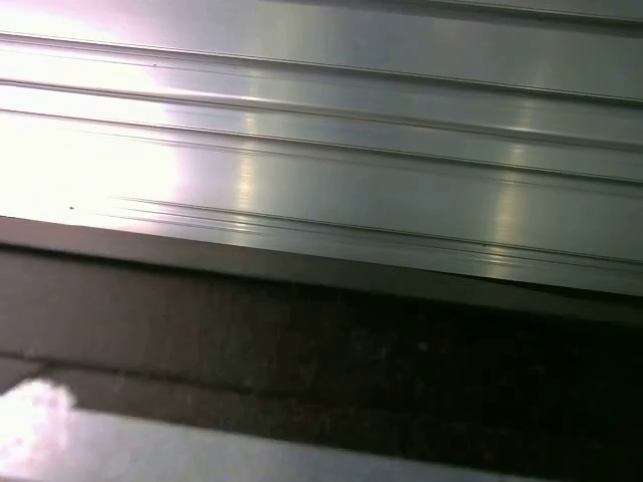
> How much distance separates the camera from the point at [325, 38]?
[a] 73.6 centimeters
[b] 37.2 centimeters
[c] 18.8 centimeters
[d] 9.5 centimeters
[c] 18.8 centimeters
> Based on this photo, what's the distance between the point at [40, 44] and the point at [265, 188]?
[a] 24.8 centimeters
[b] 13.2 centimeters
[b] 13.2 centimeters
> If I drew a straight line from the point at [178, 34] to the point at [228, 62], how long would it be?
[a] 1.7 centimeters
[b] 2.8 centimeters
[b] 2.8 centimeters
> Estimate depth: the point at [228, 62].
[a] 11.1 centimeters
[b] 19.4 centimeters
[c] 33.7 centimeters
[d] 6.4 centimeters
[b] 19.4 centimeters
